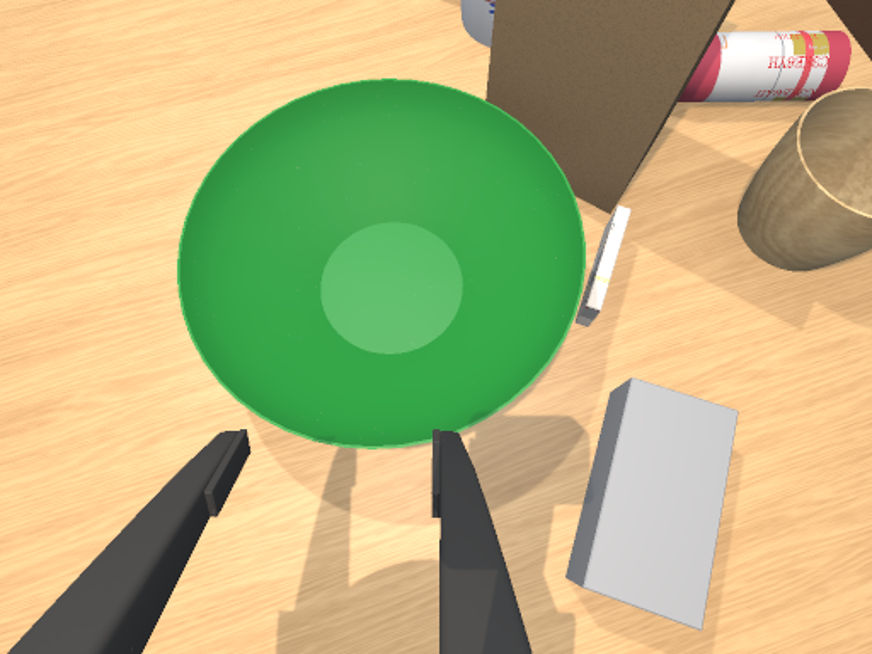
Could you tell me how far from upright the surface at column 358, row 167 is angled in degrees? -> 50
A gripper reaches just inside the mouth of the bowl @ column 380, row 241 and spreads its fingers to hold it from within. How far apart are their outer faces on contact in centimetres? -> 22.7
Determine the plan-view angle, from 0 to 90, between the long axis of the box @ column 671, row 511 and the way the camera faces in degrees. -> 22
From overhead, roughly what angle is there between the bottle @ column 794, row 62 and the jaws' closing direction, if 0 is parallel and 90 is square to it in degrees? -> 0
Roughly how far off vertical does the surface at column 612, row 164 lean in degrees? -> 0
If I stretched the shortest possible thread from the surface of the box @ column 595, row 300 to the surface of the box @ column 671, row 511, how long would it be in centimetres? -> 4.5
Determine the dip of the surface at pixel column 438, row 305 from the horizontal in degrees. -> 0
